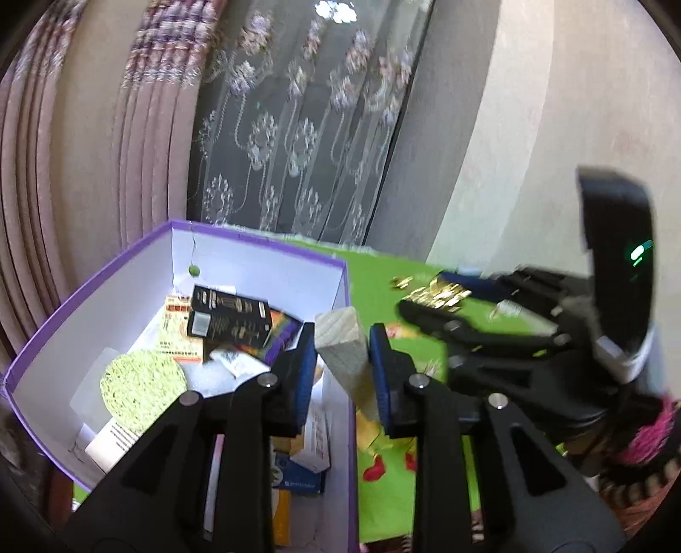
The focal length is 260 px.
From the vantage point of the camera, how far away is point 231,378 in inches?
9.93

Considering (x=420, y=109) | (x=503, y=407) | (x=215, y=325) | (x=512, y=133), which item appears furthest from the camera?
(x=420, y=109)

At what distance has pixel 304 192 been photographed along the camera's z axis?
0.96 metres

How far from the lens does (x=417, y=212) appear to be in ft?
2.63

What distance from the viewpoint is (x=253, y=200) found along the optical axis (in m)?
0.96

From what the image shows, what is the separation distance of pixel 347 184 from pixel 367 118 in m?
0.27

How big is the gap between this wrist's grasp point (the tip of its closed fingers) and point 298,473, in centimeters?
14.6

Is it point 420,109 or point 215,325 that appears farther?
point 420,109

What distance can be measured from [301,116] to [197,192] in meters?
0.49

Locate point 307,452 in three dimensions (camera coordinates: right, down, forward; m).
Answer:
(-0.028, 0.147, 0.181)

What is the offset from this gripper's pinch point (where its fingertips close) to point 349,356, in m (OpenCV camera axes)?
(0.004, -0.001, -0.023)

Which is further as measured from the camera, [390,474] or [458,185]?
[458,185]

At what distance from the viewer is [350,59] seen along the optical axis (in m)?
0.70

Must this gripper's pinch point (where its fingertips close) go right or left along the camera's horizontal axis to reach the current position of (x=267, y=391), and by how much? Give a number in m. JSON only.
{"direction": "left", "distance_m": 0.022}

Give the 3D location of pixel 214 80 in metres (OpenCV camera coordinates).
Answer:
(-0.466, -0.723, 0.670)

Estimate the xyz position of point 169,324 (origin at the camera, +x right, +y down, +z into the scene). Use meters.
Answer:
(-0.186, 0.051, 0.236)

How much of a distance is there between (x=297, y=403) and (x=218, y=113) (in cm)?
103.6

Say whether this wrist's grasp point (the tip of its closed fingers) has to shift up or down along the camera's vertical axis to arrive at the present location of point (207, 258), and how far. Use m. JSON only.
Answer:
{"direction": "up", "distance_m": 0.060}

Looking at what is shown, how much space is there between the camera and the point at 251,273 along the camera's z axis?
1.114 ft

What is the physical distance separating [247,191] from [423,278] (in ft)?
2.40

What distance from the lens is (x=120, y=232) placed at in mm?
684

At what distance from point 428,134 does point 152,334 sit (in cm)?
92.2

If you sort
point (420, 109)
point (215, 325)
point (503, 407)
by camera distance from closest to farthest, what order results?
point (503, 407)
point (215, 325)
point (420, 109)

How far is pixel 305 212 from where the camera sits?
39.04 inches

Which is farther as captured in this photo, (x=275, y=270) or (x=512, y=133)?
(x=512, y=133)

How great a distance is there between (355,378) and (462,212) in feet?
2.18

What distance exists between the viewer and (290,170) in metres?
0.92
